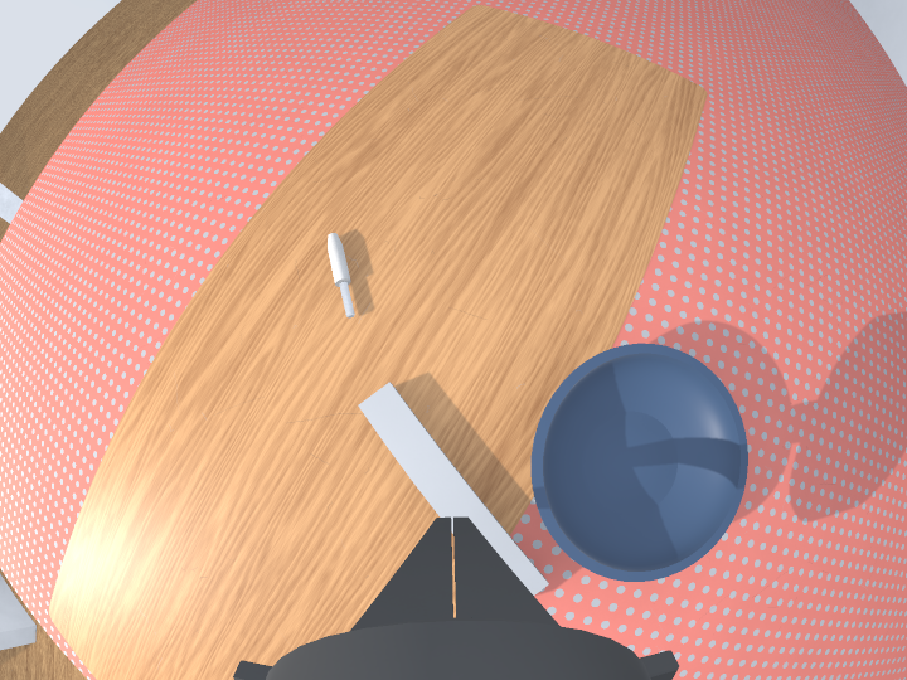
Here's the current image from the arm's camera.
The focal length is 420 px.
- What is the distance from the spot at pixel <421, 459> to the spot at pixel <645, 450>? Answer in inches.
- around 3.7 inches
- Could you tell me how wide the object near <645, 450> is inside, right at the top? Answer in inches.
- around 3.3 inches
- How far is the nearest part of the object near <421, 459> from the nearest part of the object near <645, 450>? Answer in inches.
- around 0.6 inches
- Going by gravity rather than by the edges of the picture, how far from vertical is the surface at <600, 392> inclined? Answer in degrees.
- around 56 deg
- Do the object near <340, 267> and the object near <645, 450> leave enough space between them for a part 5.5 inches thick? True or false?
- false
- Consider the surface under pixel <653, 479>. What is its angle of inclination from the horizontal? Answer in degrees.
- around 0 deg
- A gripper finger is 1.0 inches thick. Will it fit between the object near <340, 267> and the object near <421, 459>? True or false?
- true
